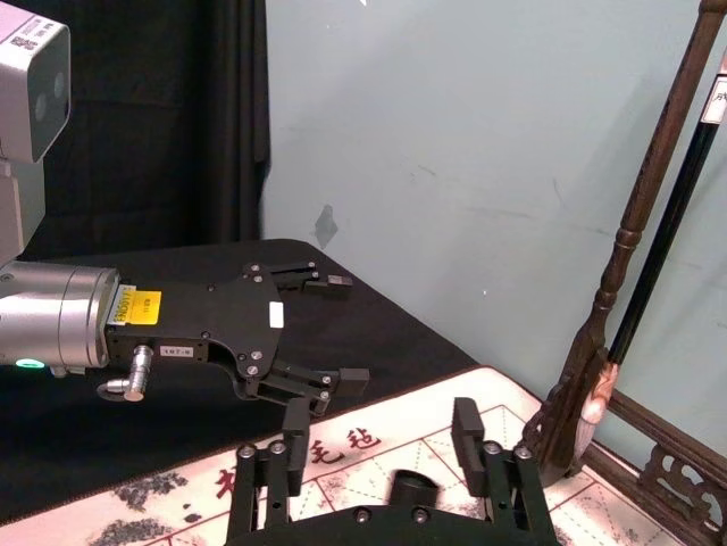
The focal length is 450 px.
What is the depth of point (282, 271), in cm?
30.5
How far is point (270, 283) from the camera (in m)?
0.287
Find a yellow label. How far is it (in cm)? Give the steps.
Position in the image: (144, 302)
Edge pixels: (131, 306), (159, 309)
Size in the image = sqrt((159 - 131)^2 + (309 - 306)^2) = 28 px
True size: about 1.5 cm
Distance from the camera = focal length * true size / size in the image = 450 * 1.5 / 28 = 24.1 cm
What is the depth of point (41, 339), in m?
0.228
